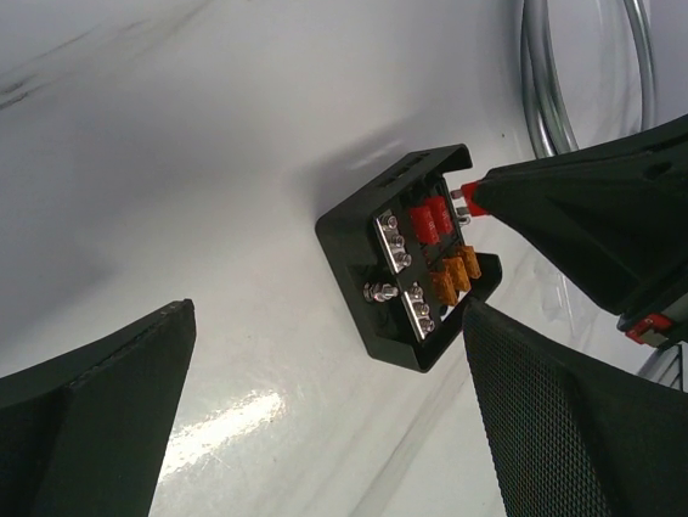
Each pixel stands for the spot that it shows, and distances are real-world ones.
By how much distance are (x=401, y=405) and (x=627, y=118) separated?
423 mm

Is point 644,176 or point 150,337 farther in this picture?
point 644,176

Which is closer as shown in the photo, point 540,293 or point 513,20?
point 513,20

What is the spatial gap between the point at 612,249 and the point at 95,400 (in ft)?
0.60

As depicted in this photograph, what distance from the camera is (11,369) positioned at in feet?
0.47

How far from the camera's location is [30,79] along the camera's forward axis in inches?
5.58

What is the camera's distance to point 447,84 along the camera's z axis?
28.6cm

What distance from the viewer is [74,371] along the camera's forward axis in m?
0.09

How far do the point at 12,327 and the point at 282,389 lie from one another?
0.11 meters

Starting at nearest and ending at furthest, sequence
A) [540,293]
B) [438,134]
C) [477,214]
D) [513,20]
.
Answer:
[477,214] → [438,134] → [513,20] → [540,293]

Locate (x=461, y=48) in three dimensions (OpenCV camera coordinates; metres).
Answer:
(0.073, -0.130, 0.293)

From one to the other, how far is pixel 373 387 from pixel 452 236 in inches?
3.54

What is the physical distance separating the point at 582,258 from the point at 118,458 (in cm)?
18.7

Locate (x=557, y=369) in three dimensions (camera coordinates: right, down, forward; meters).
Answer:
(0.039, 0.020, 0.088)

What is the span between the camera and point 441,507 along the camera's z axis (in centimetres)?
30.2

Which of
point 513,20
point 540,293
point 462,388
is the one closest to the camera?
point 462,388

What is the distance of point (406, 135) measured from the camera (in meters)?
0.26

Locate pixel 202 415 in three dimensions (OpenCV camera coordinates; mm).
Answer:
(-56, 62, 187)

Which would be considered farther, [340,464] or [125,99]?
[340,464]

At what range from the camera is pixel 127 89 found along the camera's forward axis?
161mm

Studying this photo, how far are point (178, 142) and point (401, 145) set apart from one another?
127 millimetres

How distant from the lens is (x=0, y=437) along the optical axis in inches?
2.71

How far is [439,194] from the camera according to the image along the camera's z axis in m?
0.24
